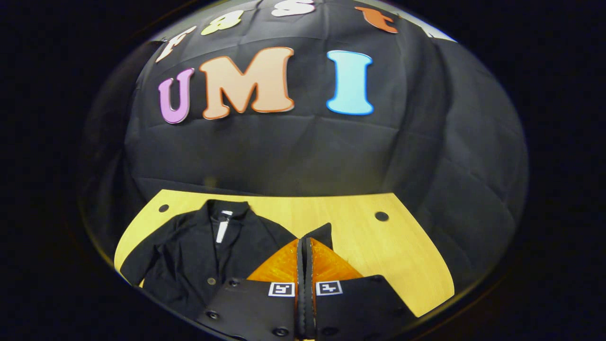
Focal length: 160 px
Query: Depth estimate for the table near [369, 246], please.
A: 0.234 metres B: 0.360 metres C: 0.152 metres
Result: B
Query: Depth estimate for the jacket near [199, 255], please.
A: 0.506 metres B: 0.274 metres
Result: B
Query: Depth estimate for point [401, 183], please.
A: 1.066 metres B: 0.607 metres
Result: B
